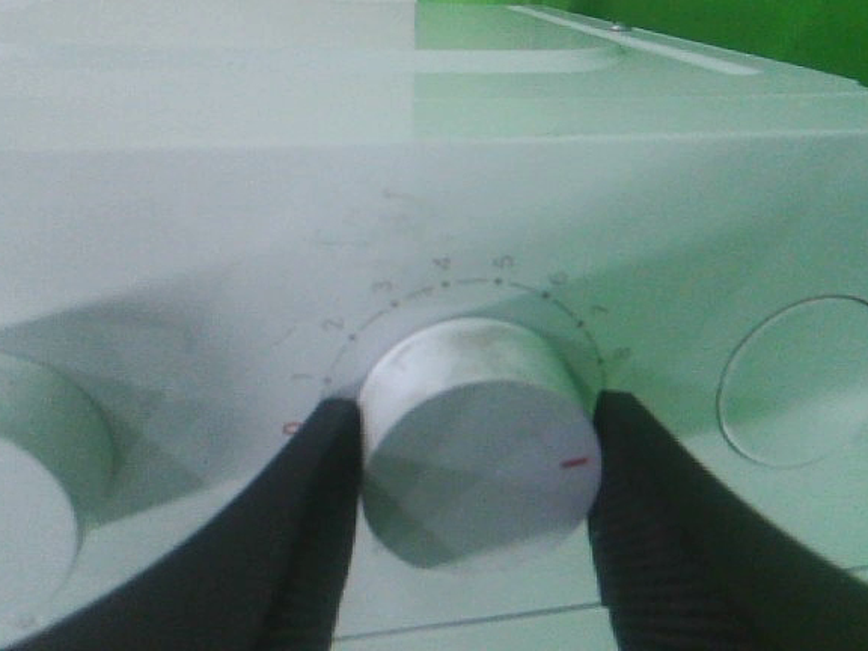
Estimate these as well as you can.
Of the round button seen at column 812, row 375 and the numbered timer knob seen at column 484, row 448, the one with the larger depth is the round button.
Width-wise, the numbered timer knob seen at column 484, row 448 comes in at 1.2 in.
